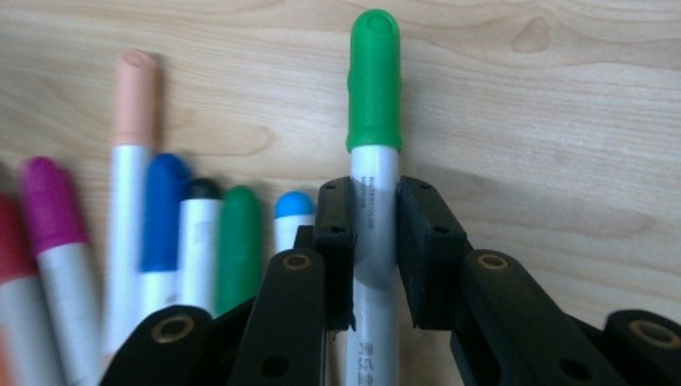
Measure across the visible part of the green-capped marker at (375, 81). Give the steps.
True size ~ 1.6 cm
Opposite edges: (347, 81), (400, 81)
Apparent size = 400 - 347 = 53 px
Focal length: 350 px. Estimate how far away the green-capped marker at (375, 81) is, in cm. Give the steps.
Depth = focal length * true size / apparent size = 350 * 1.6 / 53 = 10.6 cm
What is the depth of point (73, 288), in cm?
14.0
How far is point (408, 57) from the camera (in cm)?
13.6
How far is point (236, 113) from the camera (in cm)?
15.1
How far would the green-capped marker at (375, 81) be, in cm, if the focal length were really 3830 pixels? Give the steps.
Depth = focal length * true size / apparent size = 3830 * 1.6 / 53 = 115.6 cm
